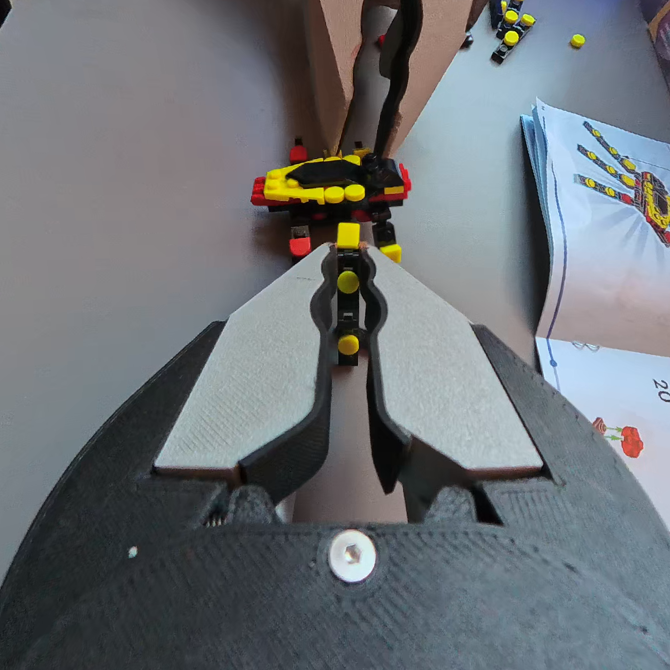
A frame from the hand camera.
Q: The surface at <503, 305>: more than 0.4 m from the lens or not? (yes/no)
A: no
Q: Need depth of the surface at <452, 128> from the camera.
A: 0.197 m
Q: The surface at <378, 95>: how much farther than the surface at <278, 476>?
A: 0.125 m
